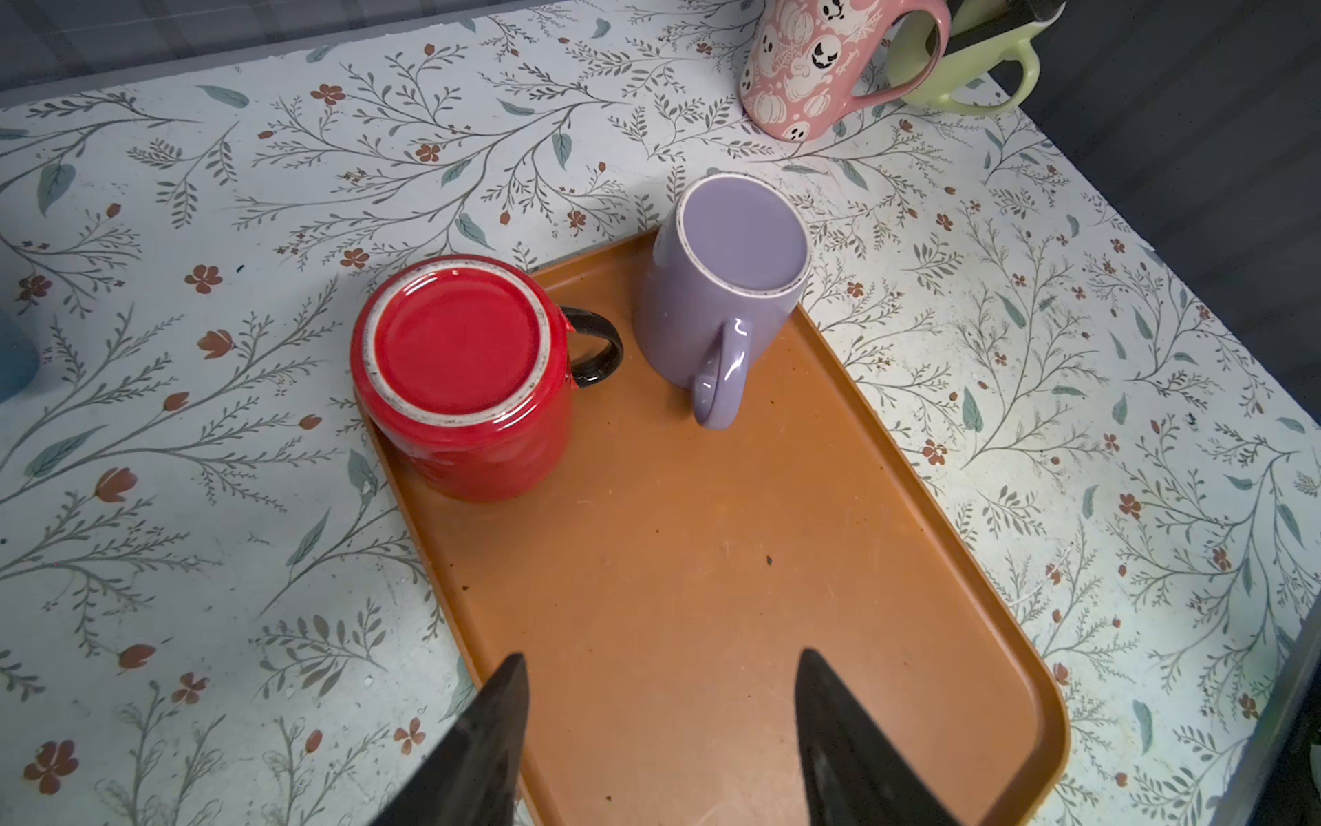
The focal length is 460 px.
Which way does the purple mug @ [722, 301] slide in the picture if it's pulled toward the red mug @ [458, 372], right or left?
left
If a reach ended at the red mug @ [458, 372] instead of the purple mug @ [722, 301], which way must the arm go to fix it, right or left?
right
